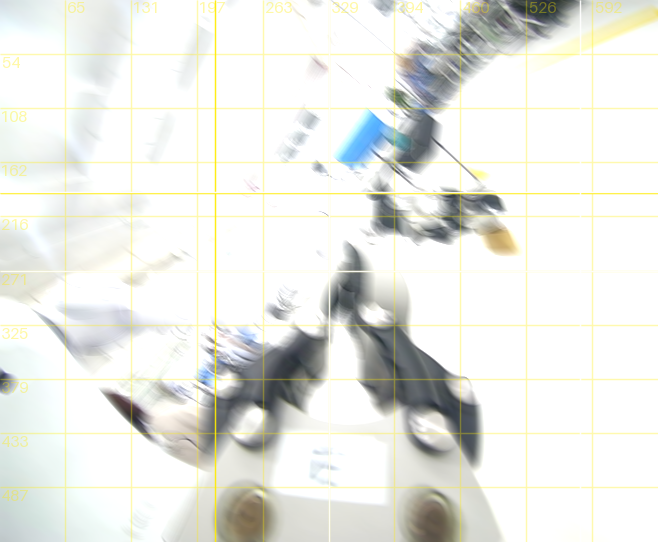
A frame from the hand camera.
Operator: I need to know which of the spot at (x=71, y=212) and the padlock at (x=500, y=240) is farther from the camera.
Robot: The spot at (x=71, y=212)
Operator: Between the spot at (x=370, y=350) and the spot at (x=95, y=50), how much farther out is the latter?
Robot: Roughly 199.0 centimetres
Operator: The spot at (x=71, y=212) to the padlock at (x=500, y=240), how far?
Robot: Roughly 463.8 centimetres
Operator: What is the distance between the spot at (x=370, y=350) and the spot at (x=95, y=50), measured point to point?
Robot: Roughly 372.6 centimetres
